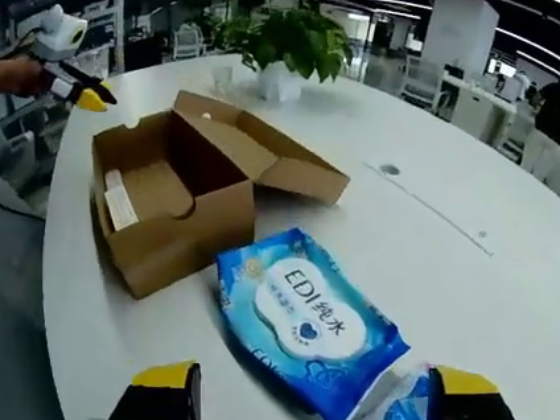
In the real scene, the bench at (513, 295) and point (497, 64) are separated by 650 cm, point to point.
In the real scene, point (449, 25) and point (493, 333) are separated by 578 cm, point to point.
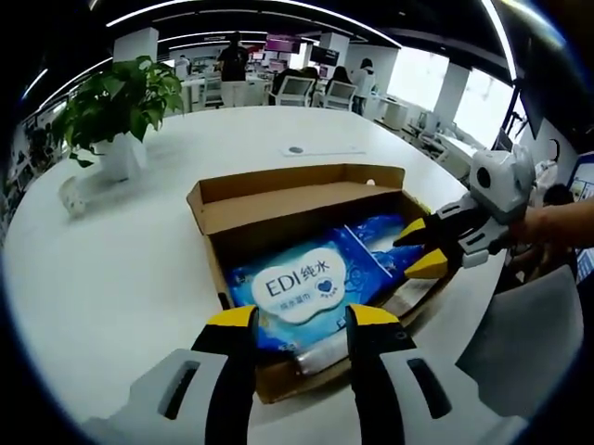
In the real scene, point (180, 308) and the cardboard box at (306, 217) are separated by 19 cm, point to point.
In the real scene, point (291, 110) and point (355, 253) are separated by 88 cm, point to point.
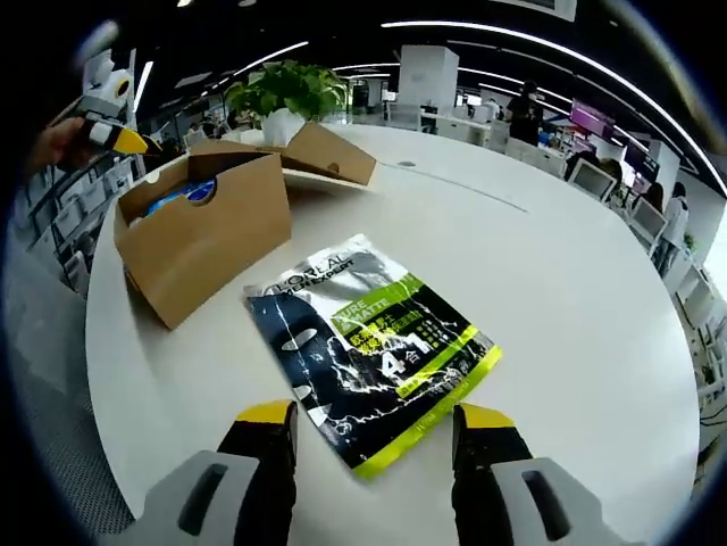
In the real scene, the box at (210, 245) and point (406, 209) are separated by 22 cm, point to point.
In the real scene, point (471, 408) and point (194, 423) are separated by 15 cm, point to point.
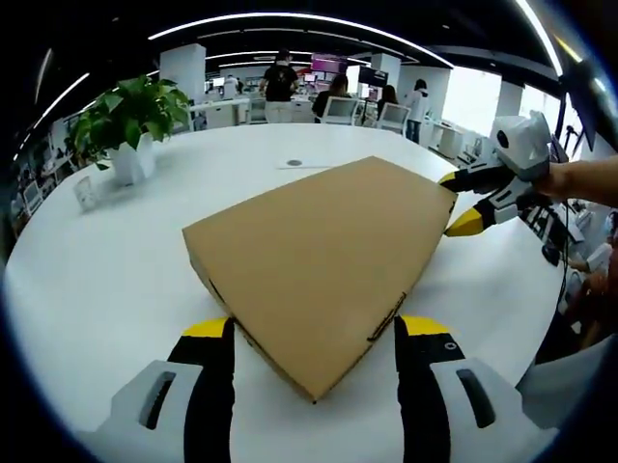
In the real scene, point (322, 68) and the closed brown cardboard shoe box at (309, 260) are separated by 351 cm, point to point.
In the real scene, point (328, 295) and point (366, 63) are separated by 794 cm, point to point.
